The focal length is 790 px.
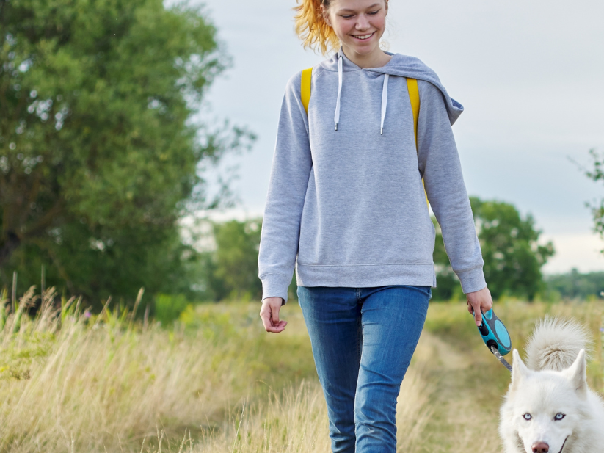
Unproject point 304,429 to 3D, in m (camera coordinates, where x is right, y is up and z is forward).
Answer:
(0.02, -1.23, 4.78)

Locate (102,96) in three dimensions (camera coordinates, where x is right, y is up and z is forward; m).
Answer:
(-4.15, 2.74, 18.03)

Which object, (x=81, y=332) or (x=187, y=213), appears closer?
(x=81, y=332)

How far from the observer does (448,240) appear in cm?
315

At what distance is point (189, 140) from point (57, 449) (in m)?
15.1

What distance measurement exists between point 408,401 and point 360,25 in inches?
194

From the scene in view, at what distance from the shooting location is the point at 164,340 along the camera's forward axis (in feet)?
30.2

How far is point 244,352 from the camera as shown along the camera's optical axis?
10.7 metres

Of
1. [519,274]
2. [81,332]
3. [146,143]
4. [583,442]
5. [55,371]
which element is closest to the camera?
[583,442]

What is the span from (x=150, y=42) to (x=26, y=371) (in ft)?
49.0

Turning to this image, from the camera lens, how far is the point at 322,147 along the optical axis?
3.09 meters

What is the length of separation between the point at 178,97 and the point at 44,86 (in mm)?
3608

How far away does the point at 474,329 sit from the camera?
22.3 meters

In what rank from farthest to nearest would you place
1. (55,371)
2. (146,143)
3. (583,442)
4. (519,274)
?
(519,274), (146,143), (55,371), (583,442)

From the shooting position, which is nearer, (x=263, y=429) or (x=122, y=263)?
(x=263, y=429)

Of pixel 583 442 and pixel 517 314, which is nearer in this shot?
pixel 583 442

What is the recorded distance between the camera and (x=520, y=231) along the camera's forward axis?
6133 centimetres

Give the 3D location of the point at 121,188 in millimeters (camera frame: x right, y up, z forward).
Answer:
(-3820, 794, 18137)

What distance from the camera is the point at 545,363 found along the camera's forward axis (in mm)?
3732

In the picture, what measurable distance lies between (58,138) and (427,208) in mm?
16552

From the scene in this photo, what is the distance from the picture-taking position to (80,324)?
716 centimetres

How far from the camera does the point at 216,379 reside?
839cm

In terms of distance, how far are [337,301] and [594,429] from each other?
3.71 ft
